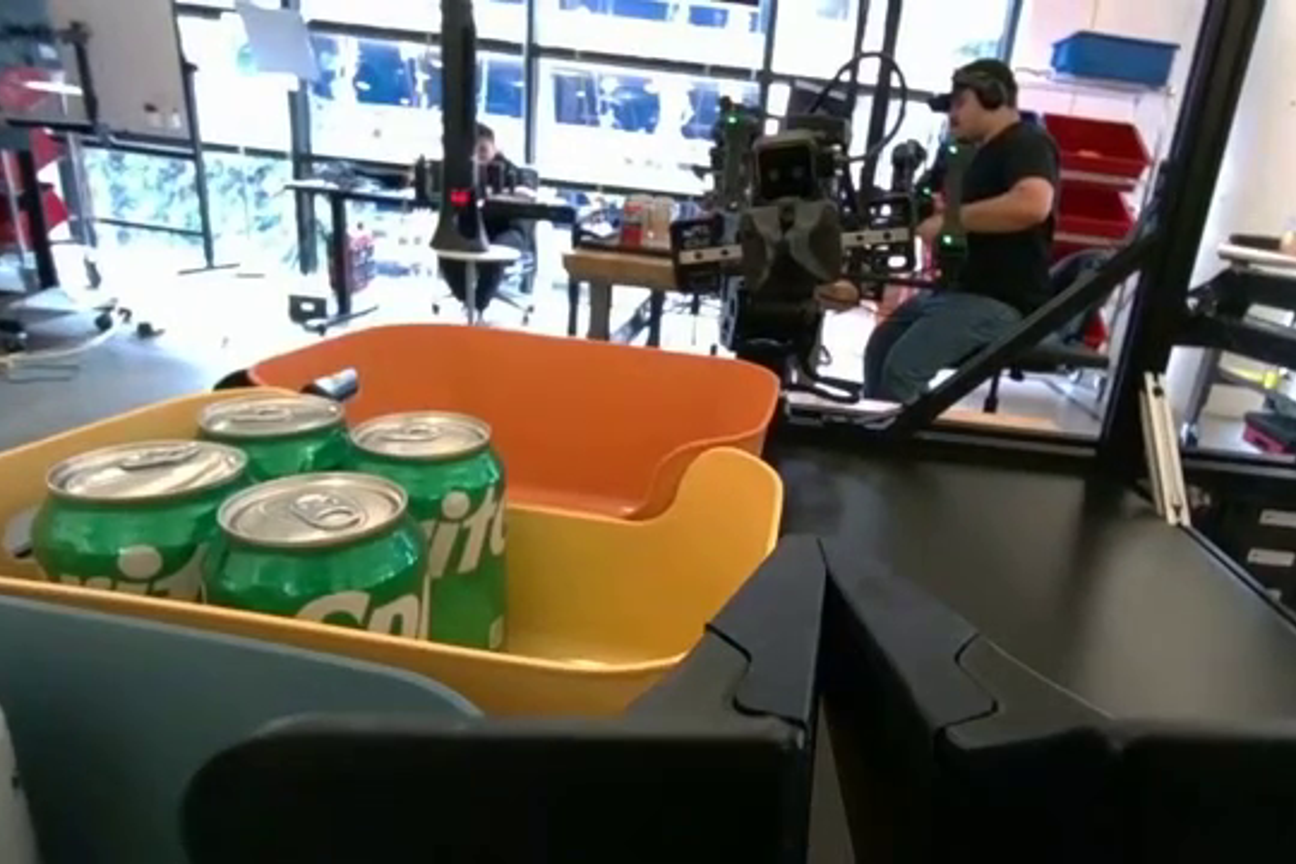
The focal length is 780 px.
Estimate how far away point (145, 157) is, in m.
3.544
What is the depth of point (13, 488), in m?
0.270
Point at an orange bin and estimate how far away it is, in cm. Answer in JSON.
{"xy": [603, 411], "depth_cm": 55.5}
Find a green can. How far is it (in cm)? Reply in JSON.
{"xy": [421, 447], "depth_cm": 31.2}
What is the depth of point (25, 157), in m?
3.334
